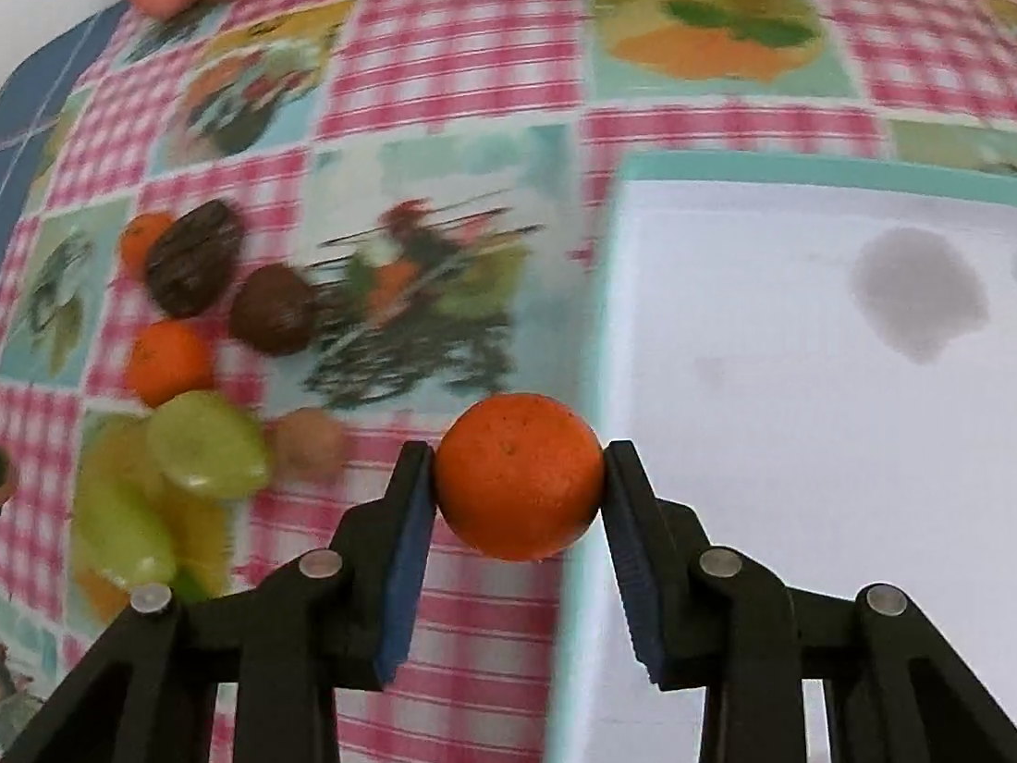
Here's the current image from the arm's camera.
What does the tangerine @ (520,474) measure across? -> 3.3 cm.
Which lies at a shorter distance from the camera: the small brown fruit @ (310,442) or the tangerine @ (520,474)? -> The tangerine.
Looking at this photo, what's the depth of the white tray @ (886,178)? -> 16.0 cm.
